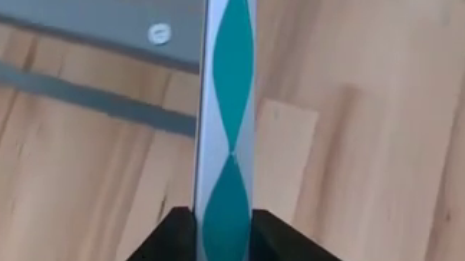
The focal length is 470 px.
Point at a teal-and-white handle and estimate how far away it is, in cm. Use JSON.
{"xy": [223, 198], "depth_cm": 9.8}
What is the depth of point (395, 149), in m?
0.33
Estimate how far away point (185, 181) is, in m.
0.34
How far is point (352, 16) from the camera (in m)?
0.35
